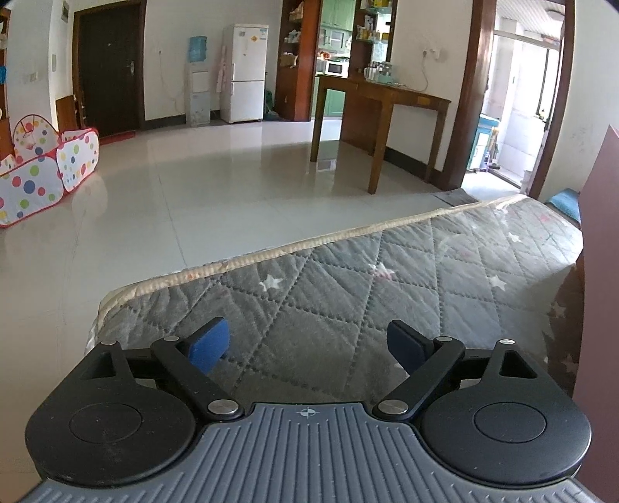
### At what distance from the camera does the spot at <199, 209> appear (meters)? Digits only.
1.62

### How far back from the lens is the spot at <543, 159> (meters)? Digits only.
1.44

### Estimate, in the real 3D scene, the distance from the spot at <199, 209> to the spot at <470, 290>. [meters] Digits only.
1.63

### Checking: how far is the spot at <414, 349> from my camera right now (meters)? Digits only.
0.11

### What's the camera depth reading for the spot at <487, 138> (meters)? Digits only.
2.72

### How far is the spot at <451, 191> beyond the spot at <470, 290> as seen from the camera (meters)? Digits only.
2.10

